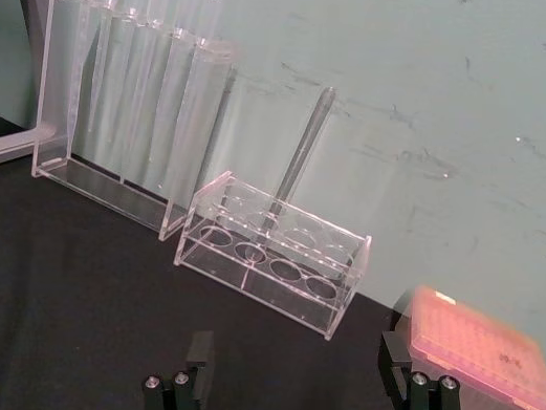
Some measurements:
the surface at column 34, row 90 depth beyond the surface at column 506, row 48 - 15.5 cm.
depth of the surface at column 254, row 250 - 41.6 cm.
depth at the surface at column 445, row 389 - 13.3 cm.
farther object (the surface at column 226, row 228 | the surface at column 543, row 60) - The surface at column 226, row 228.
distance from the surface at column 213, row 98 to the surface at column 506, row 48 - 26.1 cm.
